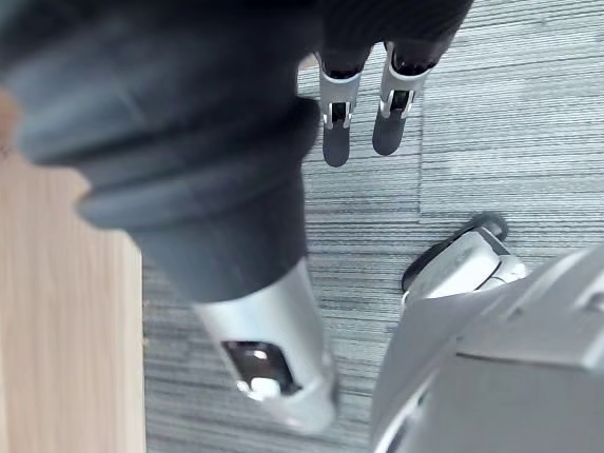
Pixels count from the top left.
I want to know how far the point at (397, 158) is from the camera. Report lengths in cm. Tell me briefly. Estimated at 55.3 centimetres.
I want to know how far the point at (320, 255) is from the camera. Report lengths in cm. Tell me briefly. Estimated at 59.4 centimetres.
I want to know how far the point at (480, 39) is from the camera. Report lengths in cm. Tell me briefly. Estimated at 51.9 centimetres.
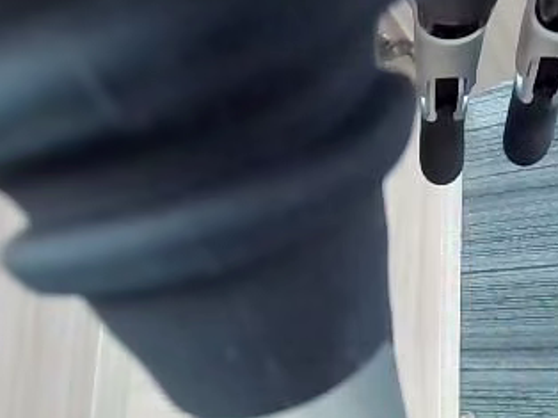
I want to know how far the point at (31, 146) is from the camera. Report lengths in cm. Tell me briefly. Estimated at 4.5 centimetres.
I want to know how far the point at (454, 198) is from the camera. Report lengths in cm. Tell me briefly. Estimated at 62.3 centimetres.
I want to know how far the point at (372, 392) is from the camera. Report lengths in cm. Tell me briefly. Estimated at 5.8 centimetres.
